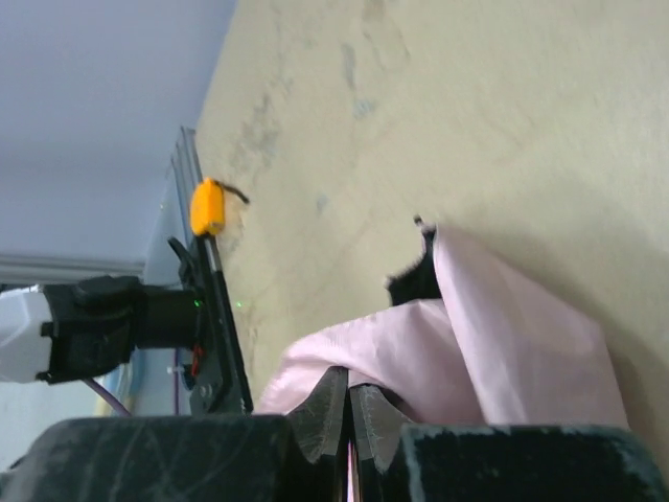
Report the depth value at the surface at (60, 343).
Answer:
39 centimeters
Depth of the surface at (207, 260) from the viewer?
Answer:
51 centimeters
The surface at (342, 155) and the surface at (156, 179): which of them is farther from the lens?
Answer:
The surface at (156, 179)
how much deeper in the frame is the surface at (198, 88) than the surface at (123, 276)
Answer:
16 centimeters
